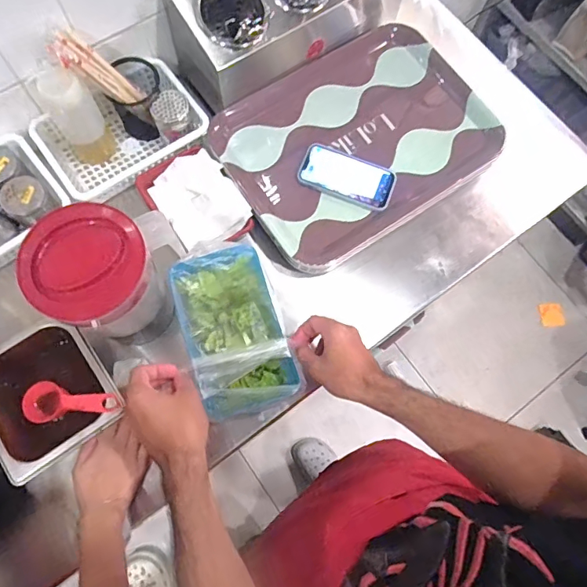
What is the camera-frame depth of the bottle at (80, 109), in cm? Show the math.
Edge pixels: (44, 70), (109, 160)
Actual size parallel to the image plane ≈ 17.0 cm
Size in pixels = √((109 − 44)² + (160 − 70)²) = 111 px
Focal length ≈ 460 px
Depth = focal length × actual size ÷ size in pixels = 460 × 17.0 ÷ 111 = 70.5 cm
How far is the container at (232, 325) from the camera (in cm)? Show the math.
Edge pixels: (203, 251), (261, 412)
Actual size parallel to the image plane ≈ 23.4 cm
Size in pixels = √((261 − 203)² + (412 − 251)²) = 171 px
Depth = focal length × actual size ÷ size in pixels = 460 × 23.4 ÷ 171 = 62.9 cm
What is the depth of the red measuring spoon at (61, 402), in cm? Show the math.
Edge pixels: (23, 413), (118, 398)
Actual size parallel to the image plane ≈ 13.0 cm
Size in pixels = √((118 − 23)² + (413 − 398)²) = 96 px
Depth = focal length × actual size ÷ size in pixels = 460 × 13.0 ÷ 96 = 62.3 cm
